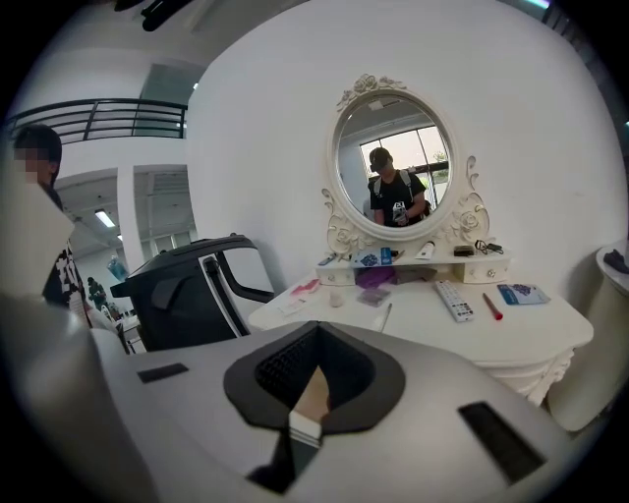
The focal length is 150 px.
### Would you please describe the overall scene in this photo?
A wide-angle view shows a white room with an ornate cream dressing table holding various small items, and a mirror above it reflecting a person in a cap and dark T-shirt. A large black and grey object stands to the left of the table, with another person at the far left edge and a railing on an upper level. Part of a grey gripper fills the foreground.

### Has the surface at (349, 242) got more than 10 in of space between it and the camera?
yes

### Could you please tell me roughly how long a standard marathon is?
About 42.2 kilometres

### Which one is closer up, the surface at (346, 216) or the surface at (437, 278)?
the surface at (437, 278)

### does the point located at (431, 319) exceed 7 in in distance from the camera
yes

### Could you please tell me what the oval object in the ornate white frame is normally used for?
It is a mirror, normally used for looking at one's own reflection.

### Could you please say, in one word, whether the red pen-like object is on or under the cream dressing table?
On

